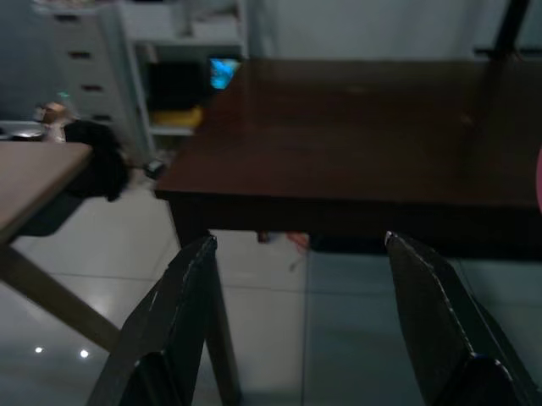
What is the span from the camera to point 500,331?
0.228 feet

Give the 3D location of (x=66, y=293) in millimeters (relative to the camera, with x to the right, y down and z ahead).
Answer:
(-346, 155, 571)

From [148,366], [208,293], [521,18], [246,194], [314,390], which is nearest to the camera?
[148,366]

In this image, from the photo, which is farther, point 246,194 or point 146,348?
point 246,194

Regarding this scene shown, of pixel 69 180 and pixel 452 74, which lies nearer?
pixel 69 180

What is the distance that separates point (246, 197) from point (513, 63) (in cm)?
85.4

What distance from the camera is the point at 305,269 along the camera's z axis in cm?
108.1

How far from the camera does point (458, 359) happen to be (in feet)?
0.224

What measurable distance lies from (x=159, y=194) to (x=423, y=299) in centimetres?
36.2

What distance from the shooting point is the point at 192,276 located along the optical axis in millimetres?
85

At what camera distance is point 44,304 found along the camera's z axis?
0.521 metres

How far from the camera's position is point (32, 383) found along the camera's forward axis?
2.615ft

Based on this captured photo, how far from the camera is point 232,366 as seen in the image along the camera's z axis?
0.668 meters

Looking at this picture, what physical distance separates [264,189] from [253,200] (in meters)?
0.017

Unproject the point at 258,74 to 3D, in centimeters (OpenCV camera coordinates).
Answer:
(-3.5, -30.7, 82.9)

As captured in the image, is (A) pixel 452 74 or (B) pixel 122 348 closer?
(B) pixel 122 348

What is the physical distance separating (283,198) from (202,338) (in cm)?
29.6

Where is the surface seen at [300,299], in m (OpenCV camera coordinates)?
(0.077, 0.282, 0.984)

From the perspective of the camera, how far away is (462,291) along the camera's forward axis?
77mm

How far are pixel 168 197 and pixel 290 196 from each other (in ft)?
0.462

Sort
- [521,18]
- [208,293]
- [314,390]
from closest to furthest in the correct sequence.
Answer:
[208,293] → [314,390] → [521,18]

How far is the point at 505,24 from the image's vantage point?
1.231 meters
